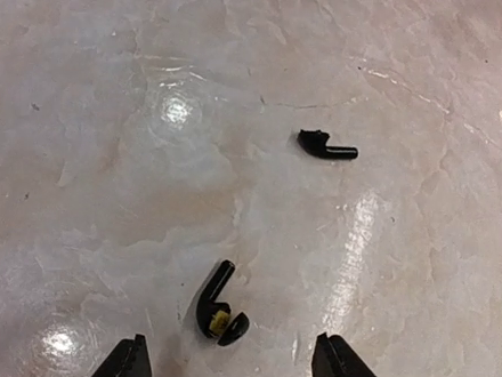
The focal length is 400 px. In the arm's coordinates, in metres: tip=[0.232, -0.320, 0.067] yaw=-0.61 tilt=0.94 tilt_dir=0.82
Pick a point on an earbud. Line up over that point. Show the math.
Earbud: at (216, 321)
Going straight down, the gripper lands at: (203, 353)
Offset right in the image ≈ 0.004 m
Offset up in the image ≈ 0.013 m
Image right, in the arm's axes = (cos(yaw), sin(yaw)) = (cos(-0.61), sin(-0.61)) = (0.820, -0.573)
Image up, in the arm's axes = (-sin(yaw), cos(yaw)) = (0.573, 0.820)
Move = offset right · image right + offset up · image up = 0.004 · (0.820, -0.573) + 0.013 · (0.573, 0.820) = (0.011, 0.008) m
New position = tip + move = (0.232, -0.320) + (0.011, 0.008) = (0.243, -0.312) m
Length of the move = √(0.011² + 0.008²) = 0.014 m
Lined up before the move (within 0.02 m)? 0.014 < 0.02, so yes
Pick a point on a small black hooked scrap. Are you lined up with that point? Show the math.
Small black hooked scrap: at (312, 141)
Going straight down, the gripper lands at: (203, 353)
Offset right in the image ≈ 0.053 m
Offset up in the image ≈ 0.097 m
Image right, in the arm's axes = (cos(yaw), sin(yaw)) = (cos(-0.61), sin(-0.61)) = (0.820, -0.573)
Image up, in the arm's axes = (-sin(yaw), cos(yaw)) = (0.573, 0.820)
Move = offset right · image right + offset up · image up = 0.053 · (0.820, -0.573) + 0.097 · (0.573, 0.820) = (0.099, 0.049) m
New position = tip + move = (0.232, -0.320) + (0.099, 0.049) = (0.331, -0.271) m
Length of the move = √(0.099² + 0.049²) = 0.110 m
Lined up (within 0.02 m)? 0.110 ≥ 0.02, so no
